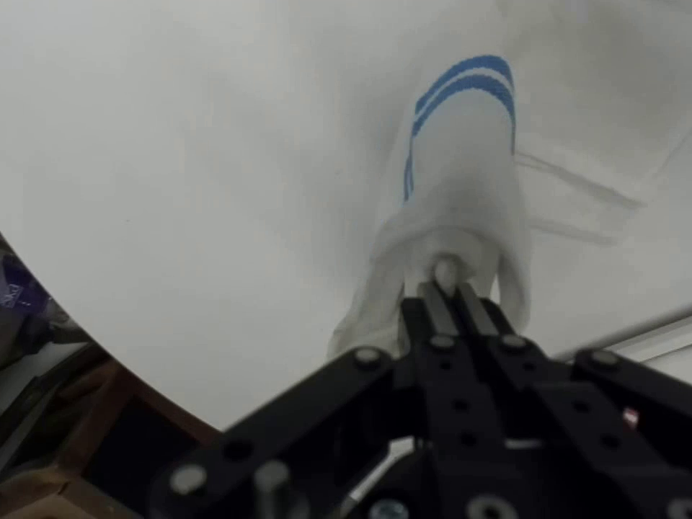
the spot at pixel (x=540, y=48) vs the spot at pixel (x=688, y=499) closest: the spot at pixel (x=688, y=499)
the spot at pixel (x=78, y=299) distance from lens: 20.1 inches
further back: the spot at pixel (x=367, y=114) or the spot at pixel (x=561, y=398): the spot at pixel (x=367, y=114)
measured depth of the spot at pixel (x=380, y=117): 13.8 inches
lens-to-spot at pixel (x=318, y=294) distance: 17.9 inches
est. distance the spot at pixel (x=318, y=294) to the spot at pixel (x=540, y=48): 10.0 inches
